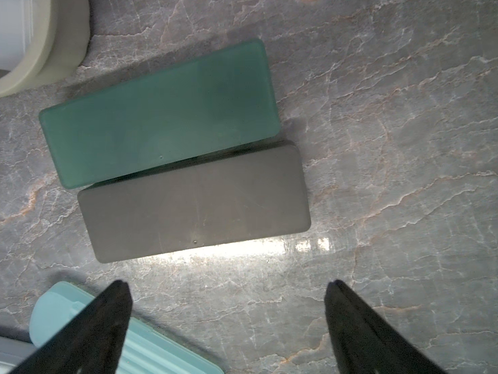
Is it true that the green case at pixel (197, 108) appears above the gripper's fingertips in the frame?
Yes.

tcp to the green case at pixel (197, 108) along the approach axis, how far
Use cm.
10.9 cm.

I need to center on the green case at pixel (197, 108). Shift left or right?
Left.

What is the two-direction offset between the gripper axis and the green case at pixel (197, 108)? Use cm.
2.1 cm to the left / 4.8 cm up.

